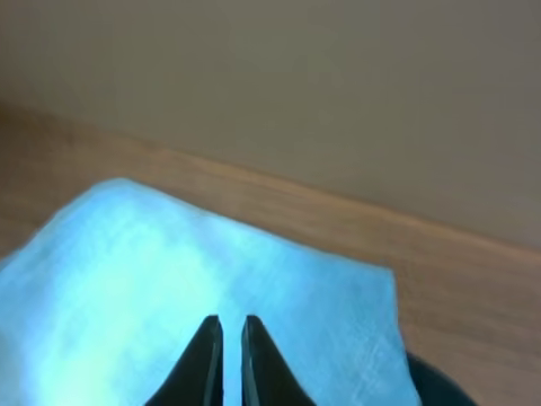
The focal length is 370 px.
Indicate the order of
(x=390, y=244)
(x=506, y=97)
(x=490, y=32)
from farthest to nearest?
(x=390, y=244)
(x=506, y=97)
(x=490, y=32)

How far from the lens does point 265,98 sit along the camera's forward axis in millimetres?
292

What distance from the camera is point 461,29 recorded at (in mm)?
221

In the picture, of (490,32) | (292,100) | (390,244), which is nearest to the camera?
(490,32)

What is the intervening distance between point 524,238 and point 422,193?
0.10 m

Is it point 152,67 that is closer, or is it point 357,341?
point 357,341

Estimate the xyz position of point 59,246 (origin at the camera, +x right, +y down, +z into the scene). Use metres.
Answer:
(-0.143, 0.029, 0.235)

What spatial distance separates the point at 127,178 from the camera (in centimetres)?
34.1

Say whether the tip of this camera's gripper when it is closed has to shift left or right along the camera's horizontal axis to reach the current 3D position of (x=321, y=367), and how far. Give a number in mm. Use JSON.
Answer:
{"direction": "right", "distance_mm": 40}

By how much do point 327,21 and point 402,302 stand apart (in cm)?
21.4

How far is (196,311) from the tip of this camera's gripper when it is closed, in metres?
0.14

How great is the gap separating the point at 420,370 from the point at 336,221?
14.4 centimetres

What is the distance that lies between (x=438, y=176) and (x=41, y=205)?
34.4 cm

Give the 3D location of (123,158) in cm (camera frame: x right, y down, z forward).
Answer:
(-14.9, -4.5, 35.7)

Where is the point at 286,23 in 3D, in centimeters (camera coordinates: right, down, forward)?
(1.0, -11.8, 24.1)

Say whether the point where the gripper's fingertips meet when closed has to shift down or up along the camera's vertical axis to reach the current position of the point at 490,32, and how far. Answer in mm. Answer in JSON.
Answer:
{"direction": "up", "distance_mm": 131}

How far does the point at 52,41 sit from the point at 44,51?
0.72 inches

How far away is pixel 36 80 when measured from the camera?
0.34 metres

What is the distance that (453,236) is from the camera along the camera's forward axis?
0.34m

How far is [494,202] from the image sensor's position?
1.028 feet

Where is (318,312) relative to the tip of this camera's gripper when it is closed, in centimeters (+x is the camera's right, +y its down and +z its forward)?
(4.1, 4.0, 15.4)

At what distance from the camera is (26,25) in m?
0.29

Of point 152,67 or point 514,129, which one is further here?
point 152,67

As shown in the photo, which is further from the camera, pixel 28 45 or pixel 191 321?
pixel 28 45

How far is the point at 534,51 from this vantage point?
0.725 feet

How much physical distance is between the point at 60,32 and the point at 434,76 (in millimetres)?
291

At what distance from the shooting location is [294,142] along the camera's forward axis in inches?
12.58
